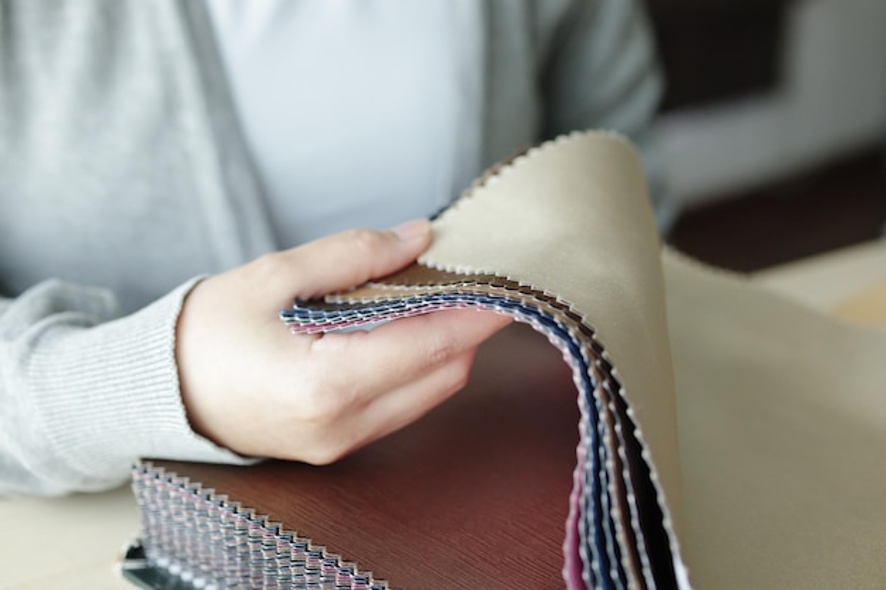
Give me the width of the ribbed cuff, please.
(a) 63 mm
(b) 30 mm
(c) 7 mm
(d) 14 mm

(a)

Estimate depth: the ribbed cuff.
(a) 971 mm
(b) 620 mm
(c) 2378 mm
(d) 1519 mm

(b)

